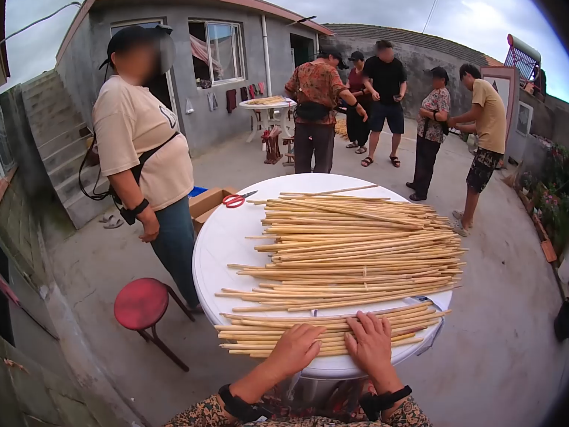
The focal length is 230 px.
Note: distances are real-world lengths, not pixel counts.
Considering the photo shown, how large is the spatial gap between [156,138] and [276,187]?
1.771ft

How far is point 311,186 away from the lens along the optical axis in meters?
1.000

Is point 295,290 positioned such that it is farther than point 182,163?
No

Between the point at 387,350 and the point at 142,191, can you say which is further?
the point at 142,191

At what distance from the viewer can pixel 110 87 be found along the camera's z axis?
1.611 ft

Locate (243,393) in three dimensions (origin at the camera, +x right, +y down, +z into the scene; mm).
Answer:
(-62, 307, 294)

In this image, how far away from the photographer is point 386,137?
2.942 m

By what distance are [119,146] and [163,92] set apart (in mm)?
2577

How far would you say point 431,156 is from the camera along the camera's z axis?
2069 mm

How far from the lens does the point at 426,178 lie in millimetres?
2200

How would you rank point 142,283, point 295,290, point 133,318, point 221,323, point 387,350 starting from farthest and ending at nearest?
point 142,283, point 133,318, point 295,290, point 221,323, point 387,350

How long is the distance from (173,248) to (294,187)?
600 mm

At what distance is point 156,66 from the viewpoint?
2059 millimetres

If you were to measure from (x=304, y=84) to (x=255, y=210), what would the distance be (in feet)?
4.090

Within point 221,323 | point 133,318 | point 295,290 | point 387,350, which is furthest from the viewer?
point 133,318

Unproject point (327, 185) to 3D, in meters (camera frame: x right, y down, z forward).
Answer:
(0.194, -0.126, 1.011)

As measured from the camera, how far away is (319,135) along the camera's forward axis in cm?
179.0

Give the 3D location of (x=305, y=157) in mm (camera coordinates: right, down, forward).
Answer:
(196, -512, 2033)

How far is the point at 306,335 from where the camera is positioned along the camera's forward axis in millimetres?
381

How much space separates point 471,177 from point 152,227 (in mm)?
2466

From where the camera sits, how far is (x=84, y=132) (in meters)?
1.907

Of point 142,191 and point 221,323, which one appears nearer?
point 221,323

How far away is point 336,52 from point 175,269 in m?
1.901
